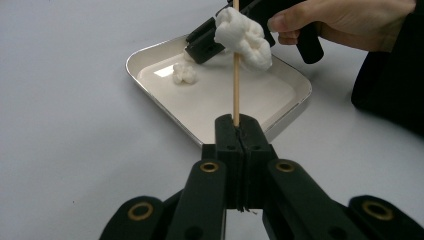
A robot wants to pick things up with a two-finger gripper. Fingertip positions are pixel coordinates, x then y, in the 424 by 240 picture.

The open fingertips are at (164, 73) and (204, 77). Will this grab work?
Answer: Yes

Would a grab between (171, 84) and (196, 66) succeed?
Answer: No

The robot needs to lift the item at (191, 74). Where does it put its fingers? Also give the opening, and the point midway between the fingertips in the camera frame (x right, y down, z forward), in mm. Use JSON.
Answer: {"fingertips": [[167, 73], [200, 85]], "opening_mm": 38, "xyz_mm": [-30, -43, 227]}

